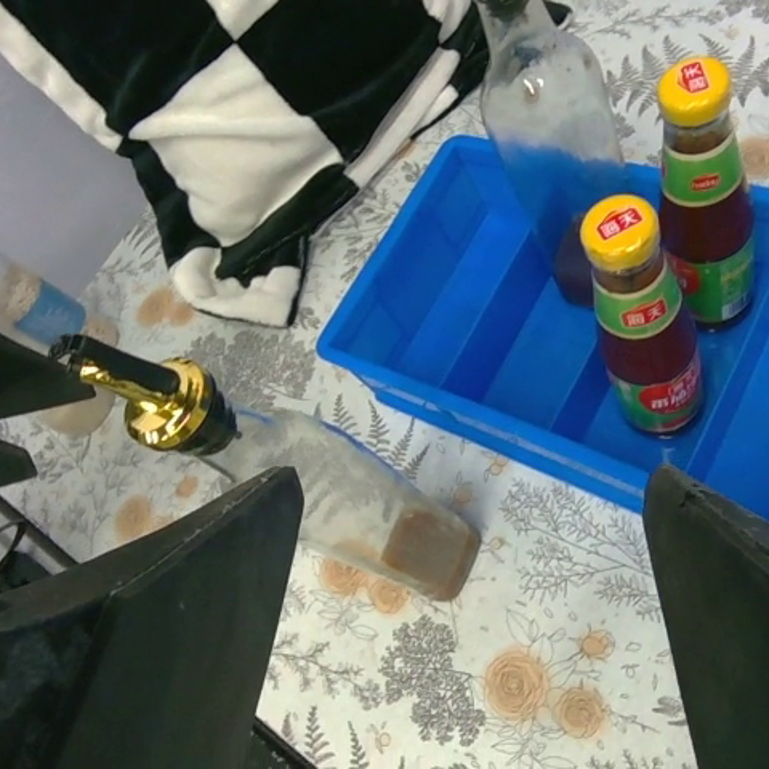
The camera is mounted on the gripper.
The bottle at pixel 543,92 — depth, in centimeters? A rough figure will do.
About 34 cm.
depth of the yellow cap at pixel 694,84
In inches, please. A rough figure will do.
About 12 in.
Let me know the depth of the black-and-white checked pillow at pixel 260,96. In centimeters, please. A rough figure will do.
About 58 cm.
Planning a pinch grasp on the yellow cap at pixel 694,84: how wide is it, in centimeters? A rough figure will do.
About 3 cm.
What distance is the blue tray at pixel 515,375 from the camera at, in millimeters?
About 503 mm.
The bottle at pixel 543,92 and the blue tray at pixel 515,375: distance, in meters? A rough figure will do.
About 0.21 m.
